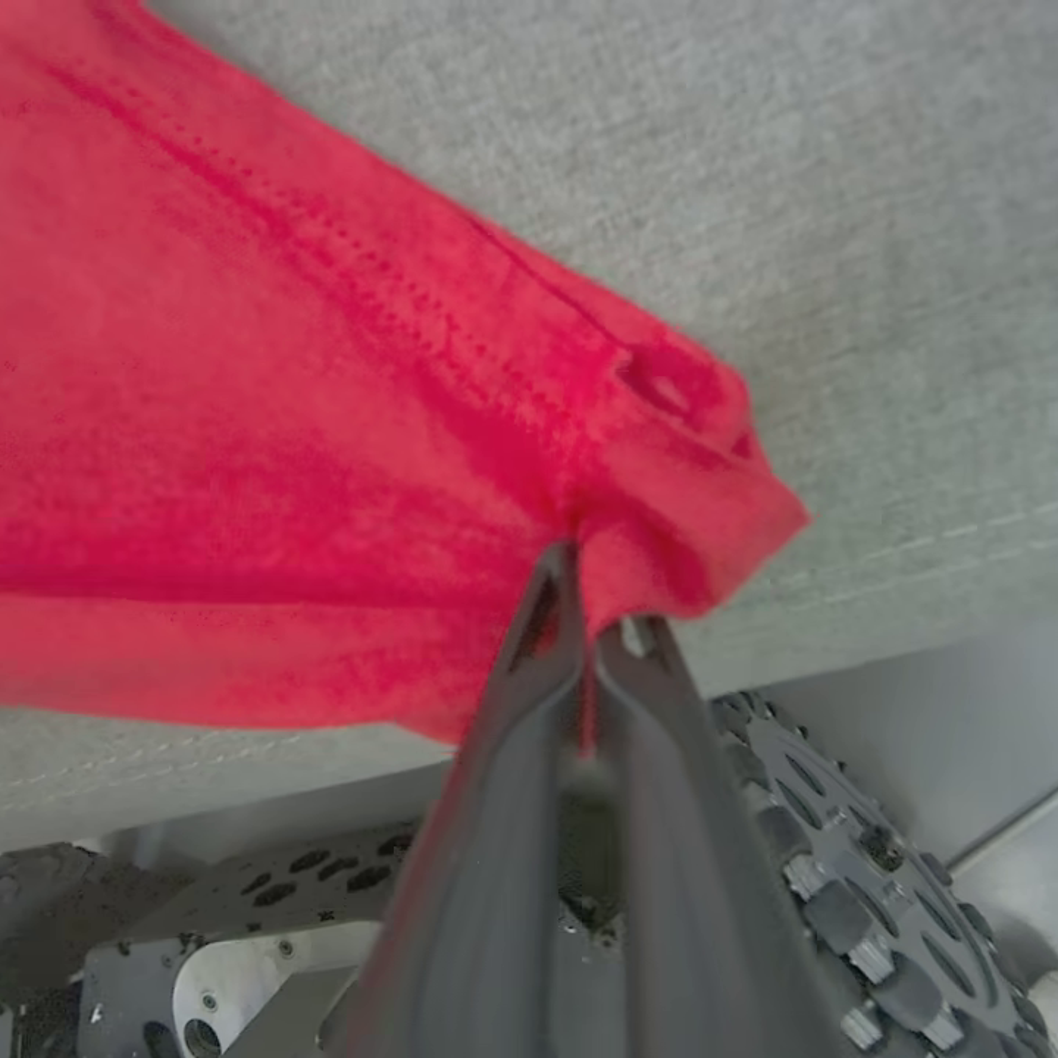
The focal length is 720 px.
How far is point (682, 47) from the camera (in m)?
0.09
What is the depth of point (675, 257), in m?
0.10
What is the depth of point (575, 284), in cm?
10.0
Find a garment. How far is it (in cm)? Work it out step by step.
Pixel: (141, 420)
Edge pixels: (205, 723), (231, 68)
Apparent size = √((231 - 205)² + (723 - 68)²) = 656 px
Actual size ≈ 10.6 cm
Depth = focal length × actual size / apparent size = 720 × 10.6 / 656 = 11.6 cm
